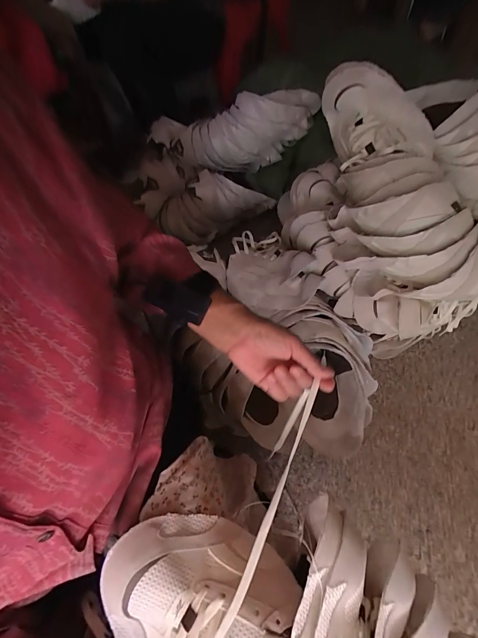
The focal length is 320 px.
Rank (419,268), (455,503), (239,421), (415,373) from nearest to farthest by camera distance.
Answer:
(419,268)
(239,421)
(455,503)
(415,373)

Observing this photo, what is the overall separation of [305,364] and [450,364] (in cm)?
70.3

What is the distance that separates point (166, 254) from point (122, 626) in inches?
14.66

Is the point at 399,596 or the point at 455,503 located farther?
the point at 455,503

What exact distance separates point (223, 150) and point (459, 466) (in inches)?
39.55

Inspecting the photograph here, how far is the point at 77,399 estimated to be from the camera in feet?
0.752

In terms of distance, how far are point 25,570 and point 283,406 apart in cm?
48.0

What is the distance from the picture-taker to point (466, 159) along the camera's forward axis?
21.44 inches

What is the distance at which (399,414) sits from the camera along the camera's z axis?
0.803m

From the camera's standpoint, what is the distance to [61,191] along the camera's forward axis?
201mm

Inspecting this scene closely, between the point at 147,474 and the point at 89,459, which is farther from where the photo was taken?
the point at 147,474

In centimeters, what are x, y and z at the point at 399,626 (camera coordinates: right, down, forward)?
(15.1, 29.0, 29.8)

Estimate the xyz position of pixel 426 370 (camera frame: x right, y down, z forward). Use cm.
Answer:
(50.6, 13.9, 85.0)

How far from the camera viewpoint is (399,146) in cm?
50.9

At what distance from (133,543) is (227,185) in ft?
2.657

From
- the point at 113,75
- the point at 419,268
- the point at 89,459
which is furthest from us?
the point at 113,75

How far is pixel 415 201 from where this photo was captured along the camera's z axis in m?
0.484

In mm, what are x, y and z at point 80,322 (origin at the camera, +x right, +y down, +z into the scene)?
(-113, 2, 224)

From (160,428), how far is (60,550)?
14.2 centimetres

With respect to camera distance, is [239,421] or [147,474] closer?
[147,474]

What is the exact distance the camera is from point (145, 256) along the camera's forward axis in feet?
1.144

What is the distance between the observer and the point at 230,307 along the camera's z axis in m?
0.363

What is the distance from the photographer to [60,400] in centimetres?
22.1
